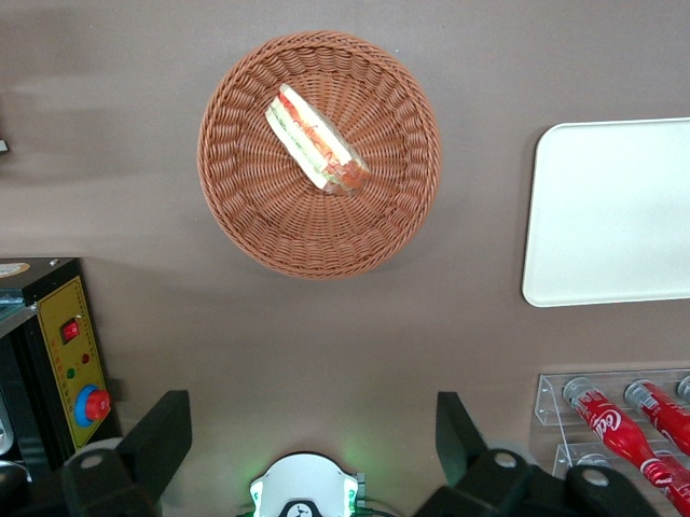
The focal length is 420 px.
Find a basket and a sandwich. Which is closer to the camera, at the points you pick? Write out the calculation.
Basket: pixel (239, 209), depth ≈ 54.5 cm
Sandwich: pixel (314, 139), depth ≈ 44.5 cm
Compare the depths: 44.5 < 54.5
Answer: sandwich
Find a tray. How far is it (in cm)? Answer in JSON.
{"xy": [613, 209], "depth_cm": 59.2}
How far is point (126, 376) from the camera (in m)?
0.654
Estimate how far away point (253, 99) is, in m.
0.509
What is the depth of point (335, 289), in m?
0.618
